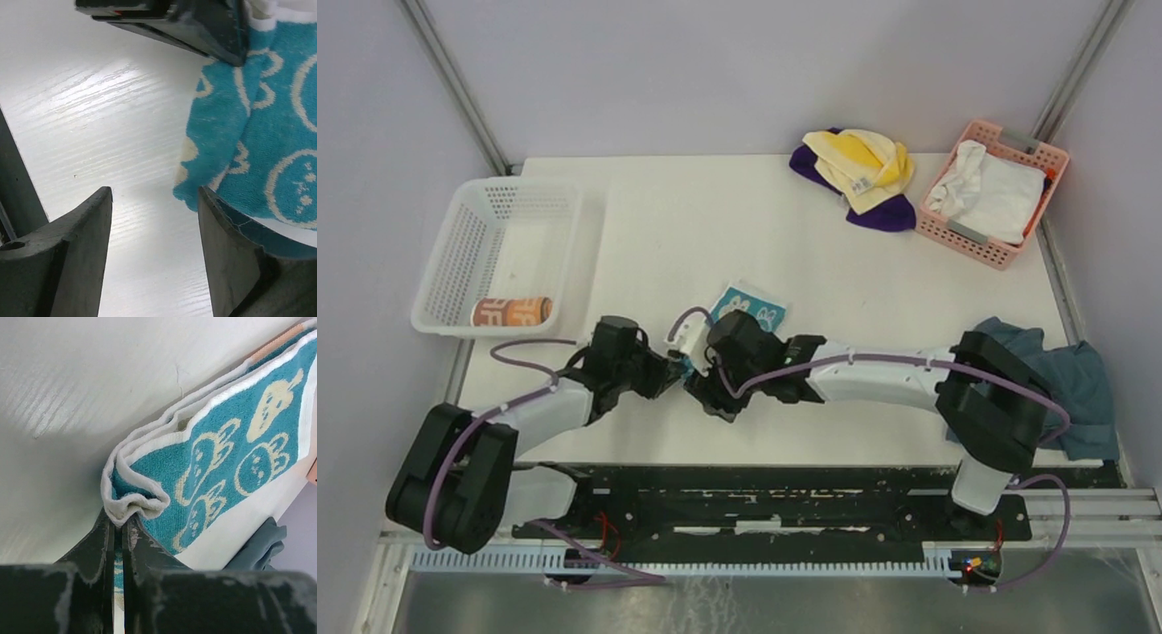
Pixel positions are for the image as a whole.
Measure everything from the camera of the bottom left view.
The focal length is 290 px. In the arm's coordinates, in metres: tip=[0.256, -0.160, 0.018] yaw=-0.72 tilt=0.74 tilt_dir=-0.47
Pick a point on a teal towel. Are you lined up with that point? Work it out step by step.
Teal towel: pixel (235, 442)
Going straight down, the gripper lands at: (105, 499)
Gap right in the image ≈ 0.101 m
Gap up in the image ≈ 0.000 m
Image right, in the arm's axes = (cos(yaw), sin(yaw)) = (cos(-0.72), sin(-0.72)) = (0.752, -0.659)
Image up, in the arm's axes = (-sin(yaw), cos(yaw)) = (0.659, 0.752)
Move = gap right × image right + gap up × image up = 0.101 × (0.752, -0.659) + 0.000 × (0.659, 0.752) = (0.076, -0.067) m
New position = tip + move = (0.256, -0.160) + (0.076, -0.067) = (0.332, -0.227) m
Distance to move = √(0.076² + (-0.067)²) = 0.101 m
Lined up (within 0.02 m)? 0.101 ≥ 0.02, so no
